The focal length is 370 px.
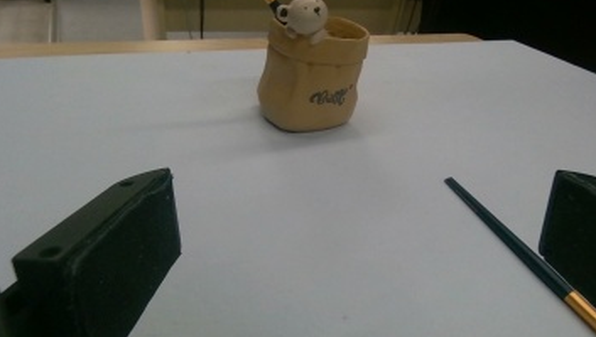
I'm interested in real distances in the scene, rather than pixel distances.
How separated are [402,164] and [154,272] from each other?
0.756 ft

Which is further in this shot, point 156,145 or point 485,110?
point 485,110

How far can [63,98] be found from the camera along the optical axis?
300mm

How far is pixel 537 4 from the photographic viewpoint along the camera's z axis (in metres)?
1.103

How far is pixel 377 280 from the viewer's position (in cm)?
18.7

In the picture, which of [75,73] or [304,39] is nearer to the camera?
[304,39]

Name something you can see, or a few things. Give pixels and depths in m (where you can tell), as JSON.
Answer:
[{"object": "tan pouch-shaped holder", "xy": [313, 80], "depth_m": 0.271}, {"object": "dark-handled brush", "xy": [544, 273]}]

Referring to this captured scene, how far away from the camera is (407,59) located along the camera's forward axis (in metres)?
0.493

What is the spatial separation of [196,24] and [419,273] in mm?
1563

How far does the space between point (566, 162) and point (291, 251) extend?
276 mm

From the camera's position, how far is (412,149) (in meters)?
0.300

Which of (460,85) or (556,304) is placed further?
(460,85)

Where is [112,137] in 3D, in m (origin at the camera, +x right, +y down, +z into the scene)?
(-0.130, -0.022, 0.265)

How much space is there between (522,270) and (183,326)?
0.608ft

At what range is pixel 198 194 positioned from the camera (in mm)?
226

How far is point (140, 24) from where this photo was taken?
2.622 metres

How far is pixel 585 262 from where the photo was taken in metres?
0.076

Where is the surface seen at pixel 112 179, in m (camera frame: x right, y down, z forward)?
(-0.113, 0.007, 0.229)
